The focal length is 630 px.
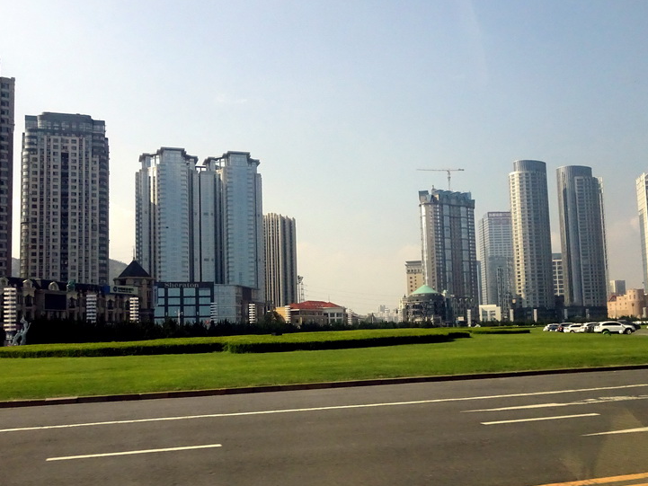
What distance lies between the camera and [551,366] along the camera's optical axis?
18.9 meters

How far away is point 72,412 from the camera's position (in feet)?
40.3

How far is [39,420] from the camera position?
11265 millimetres

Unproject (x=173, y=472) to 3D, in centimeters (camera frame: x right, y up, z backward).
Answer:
(-172, -261, -705)

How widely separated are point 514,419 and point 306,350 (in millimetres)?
24867

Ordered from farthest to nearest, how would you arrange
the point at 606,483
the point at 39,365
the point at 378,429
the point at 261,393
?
the point at 39,365
the point at 261,393
the point at 378,429
the point at 606,483

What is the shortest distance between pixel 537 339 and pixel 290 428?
3852 cm

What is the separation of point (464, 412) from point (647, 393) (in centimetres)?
460

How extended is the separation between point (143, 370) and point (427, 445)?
1553cm

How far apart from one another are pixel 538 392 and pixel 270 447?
7469 millimetres

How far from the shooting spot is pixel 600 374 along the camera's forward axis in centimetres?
1749

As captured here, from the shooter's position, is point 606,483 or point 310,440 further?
point 310,440

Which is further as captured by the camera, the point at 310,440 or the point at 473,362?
the point at 473,362

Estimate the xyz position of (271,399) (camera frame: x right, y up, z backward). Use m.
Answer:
(-1.14, -3.43, -13.61)

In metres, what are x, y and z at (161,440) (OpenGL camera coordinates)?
(-2.34, -2.86, -8.95)

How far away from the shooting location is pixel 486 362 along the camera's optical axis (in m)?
20.9

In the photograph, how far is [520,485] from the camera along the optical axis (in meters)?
6.19

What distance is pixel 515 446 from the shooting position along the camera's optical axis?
7.91m

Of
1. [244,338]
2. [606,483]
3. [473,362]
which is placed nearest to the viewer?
[606,483]

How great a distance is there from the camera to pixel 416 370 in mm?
18455

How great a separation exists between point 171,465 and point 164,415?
14.3ft

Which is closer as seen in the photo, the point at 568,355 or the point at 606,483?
the point at 606,483

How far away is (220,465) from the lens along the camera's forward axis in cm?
727
